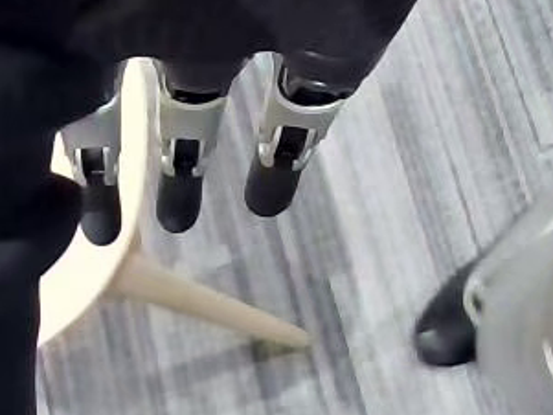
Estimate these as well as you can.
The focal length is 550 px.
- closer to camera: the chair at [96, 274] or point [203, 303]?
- The chair at [96, 274]
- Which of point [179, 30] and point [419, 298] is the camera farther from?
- Point [419, 298]
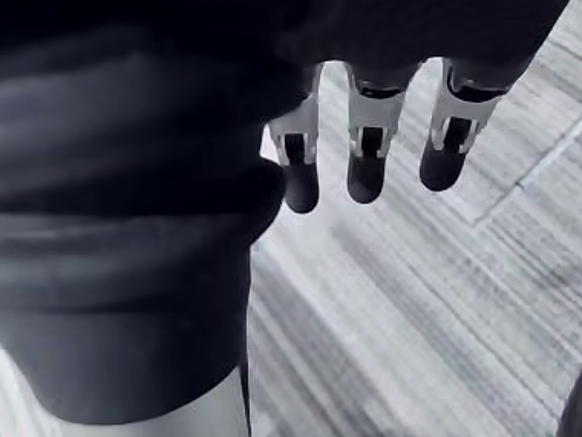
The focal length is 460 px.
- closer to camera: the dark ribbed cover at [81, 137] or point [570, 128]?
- The dark ribbed cover at [81, 137]
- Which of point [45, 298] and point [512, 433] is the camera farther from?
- Point [512, 433]
